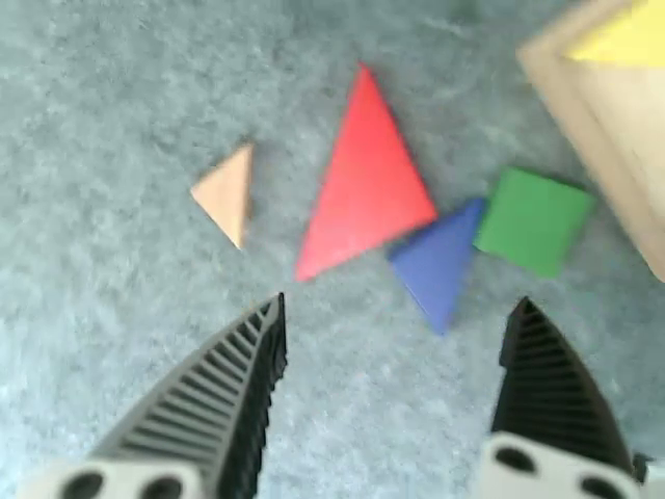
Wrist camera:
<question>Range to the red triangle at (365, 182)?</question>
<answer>Approx. 19.6 cm.</answer>
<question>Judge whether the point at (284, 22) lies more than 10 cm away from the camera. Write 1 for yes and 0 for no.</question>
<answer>1</answer>
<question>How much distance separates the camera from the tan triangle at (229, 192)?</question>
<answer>Approx. 20.1 cm.</answer>
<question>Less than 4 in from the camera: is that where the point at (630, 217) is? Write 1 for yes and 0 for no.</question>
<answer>0</answer>
